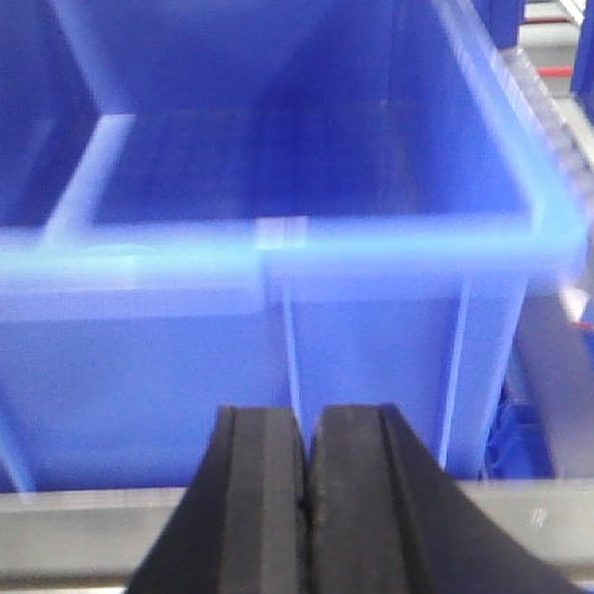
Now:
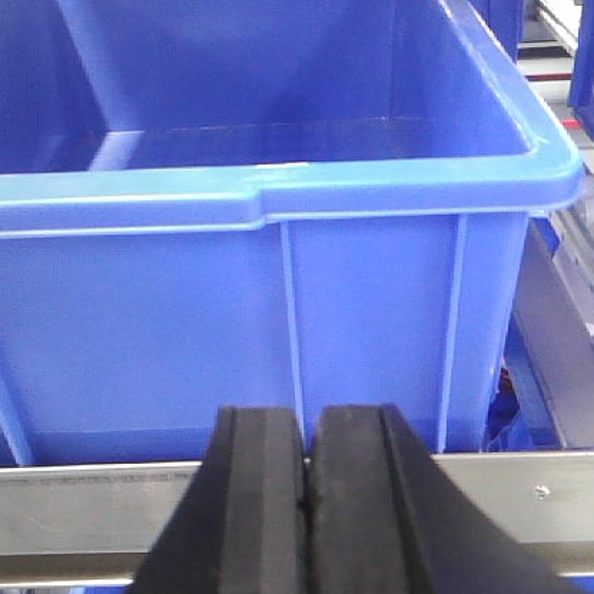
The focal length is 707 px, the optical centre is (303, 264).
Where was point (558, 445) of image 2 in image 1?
[556, 472]
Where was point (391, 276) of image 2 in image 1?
[392, 328]
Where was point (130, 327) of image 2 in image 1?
[130, 373]
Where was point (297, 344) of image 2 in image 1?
[297, 388]
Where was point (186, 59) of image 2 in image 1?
[179, 44]
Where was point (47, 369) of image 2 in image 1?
[48, 411]
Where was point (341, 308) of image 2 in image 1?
[342, 356]
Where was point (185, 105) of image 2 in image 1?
[178, 90]
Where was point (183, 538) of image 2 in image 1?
on the gripper
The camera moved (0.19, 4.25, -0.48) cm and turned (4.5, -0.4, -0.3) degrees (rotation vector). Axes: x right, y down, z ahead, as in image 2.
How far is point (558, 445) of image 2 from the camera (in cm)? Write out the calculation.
Same point in image 1: (556, 472)
Lens distortion: small
With the camera's turn undone = (556, 472) rotated by (-4.5, 0.4, 0.3) degrees = (567, 536)
Parallax in y = 536 − 445 = 91 px
Pixels from centre = 536 − 264 = 272 px
Depth = (focal length × move down − pixels from centre × move ahead) / parallax = (707 × 4.25 − 272 × (-0.48)) / 91 = (3004.75 − (-130.56)) / 91 = 3135.31 / 91 = 34.5 cm
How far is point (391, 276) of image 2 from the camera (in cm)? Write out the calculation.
Same point in image 1: (392, 328)
Lens distortion: small
With the camera's turn undone = (392, 328) rotated by (-4.5, 0.4, 0.3) degrees = (397, 385)
Parallax in y = 385 − 276 = 109 px
Pixels from centre = 385 − 264 = 121 px
Depth = (focal length × move down − pixels from centre × move ahead) / parallax = (707 × 4.25 − 121 × (-0.48)) / 109 = (3004.75 − (-58.08)) / 109 = 3062.83 / 109 = 28.1 cm
